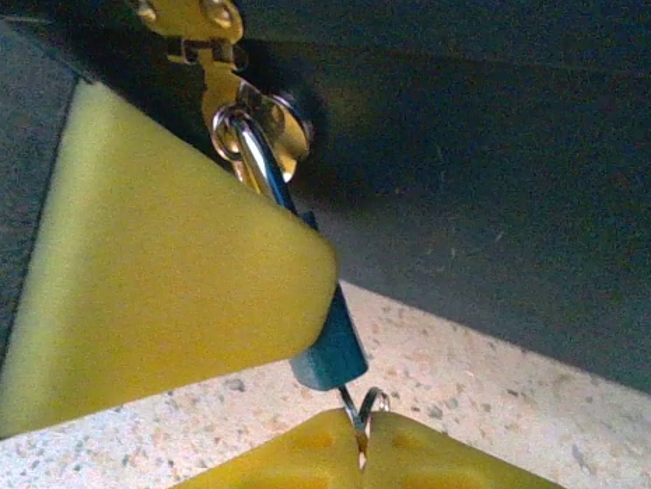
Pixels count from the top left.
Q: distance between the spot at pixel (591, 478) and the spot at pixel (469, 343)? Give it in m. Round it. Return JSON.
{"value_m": 0.04}
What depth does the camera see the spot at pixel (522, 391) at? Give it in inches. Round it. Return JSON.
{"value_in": 5}
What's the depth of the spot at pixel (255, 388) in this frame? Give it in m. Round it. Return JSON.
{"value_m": 0.16}
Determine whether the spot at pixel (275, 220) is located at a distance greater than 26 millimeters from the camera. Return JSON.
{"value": true}
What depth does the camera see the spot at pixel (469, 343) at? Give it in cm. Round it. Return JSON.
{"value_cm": 13}
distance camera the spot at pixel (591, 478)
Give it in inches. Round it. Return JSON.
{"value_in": 4}
